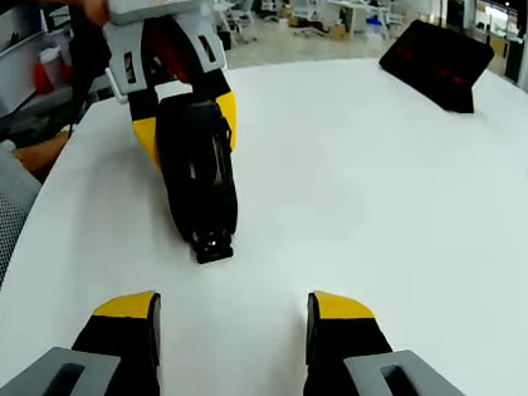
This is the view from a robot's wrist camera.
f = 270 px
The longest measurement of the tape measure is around 11.1 cm.
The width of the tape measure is 4.5 cm.
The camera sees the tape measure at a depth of 16.1 cm.
